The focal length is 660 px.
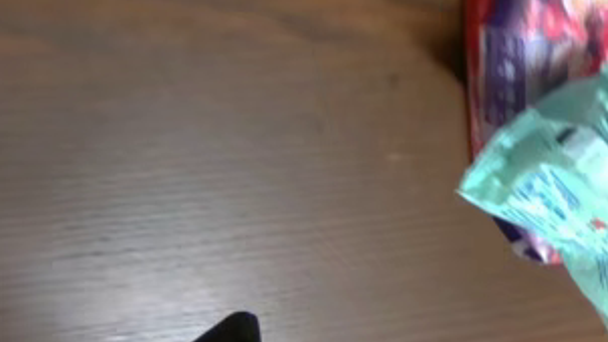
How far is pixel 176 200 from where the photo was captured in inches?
11.19

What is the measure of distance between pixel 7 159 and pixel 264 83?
97mm

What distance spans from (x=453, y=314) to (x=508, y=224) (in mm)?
83

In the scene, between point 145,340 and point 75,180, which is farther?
point 145,340

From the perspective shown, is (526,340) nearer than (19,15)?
No

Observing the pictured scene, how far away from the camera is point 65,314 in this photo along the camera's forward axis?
0.290m

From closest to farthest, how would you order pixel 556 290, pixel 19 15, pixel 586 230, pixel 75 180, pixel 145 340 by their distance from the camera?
pixel 586 230, pixel 19 15, pixel 75 180, pixel 145 340, pixel 556 290

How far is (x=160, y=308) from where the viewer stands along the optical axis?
297 millimetres

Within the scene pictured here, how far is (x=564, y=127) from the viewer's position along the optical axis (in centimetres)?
22.2

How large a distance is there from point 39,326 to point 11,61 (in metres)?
0.106

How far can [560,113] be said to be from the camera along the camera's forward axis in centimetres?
22.8

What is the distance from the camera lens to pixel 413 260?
1.037ft

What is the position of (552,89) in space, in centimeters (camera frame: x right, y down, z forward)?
(9.6, -3.1, 24.0)

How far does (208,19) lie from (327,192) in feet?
0.293

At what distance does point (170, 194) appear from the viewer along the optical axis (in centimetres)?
28.3

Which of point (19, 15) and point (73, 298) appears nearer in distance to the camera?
point (19, 15)

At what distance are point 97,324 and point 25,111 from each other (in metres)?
0.092

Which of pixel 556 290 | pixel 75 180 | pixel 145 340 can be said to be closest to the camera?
pixel 75 180

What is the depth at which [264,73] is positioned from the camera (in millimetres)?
275

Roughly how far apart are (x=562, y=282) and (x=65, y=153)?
0.811ft

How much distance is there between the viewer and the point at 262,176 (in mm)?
288

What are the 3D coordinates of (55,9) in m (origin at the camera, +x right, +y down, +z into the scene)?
(-0.087, -0.059, 0.254)

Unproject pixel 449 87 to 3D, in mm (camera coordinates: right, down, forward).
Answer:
(67, -38, 293)
